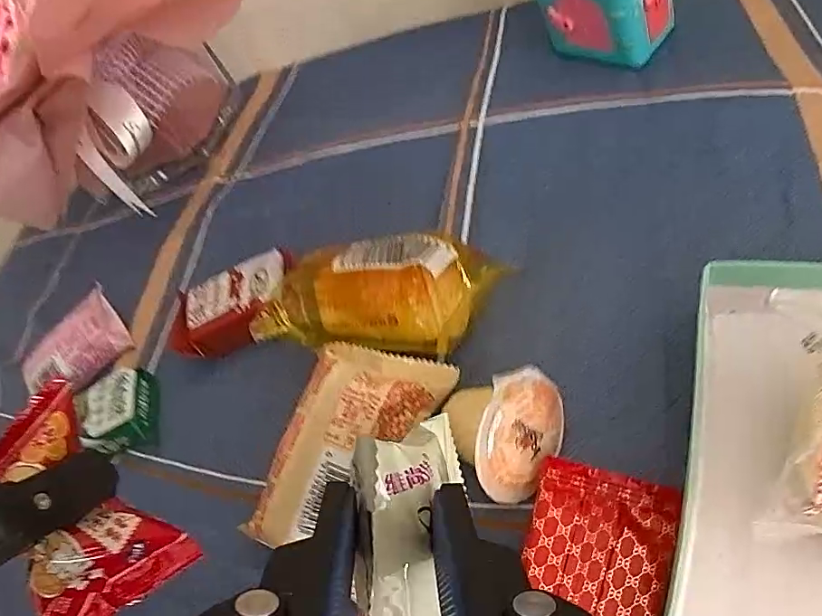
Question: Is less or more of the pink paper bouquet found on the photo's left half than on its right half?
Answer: more

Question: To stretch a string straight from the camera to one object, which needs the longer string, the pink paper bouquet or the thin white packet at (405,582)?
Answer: the pink paper bouquet

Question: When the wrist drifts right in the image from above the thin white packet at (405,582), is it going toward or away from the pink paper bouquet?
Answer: away from

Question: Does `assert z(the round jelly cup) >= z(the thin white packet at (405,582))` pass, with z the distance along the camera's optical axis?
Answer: yes

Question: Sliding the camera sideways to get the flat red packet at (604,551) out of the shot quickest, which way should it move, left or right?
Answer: left

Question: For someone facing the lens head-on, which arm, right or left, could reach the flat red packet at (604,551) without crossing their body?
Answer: left

